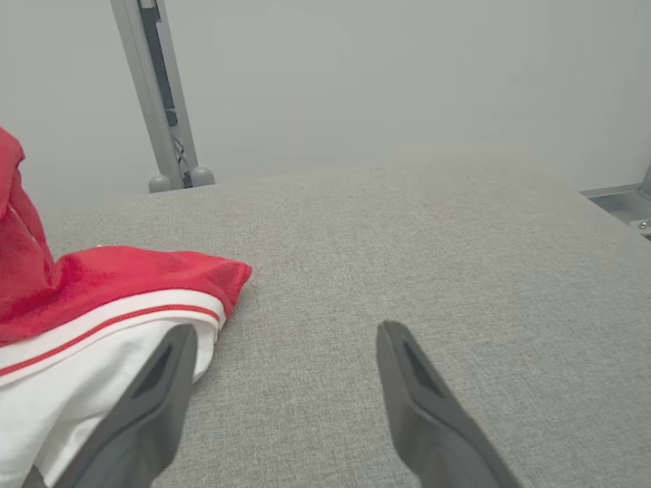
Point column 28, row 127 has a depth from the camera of 67.9 cm.
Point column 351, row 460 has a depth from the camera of 20.0 cm.
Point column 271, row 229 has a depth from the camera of 36.4 cm.
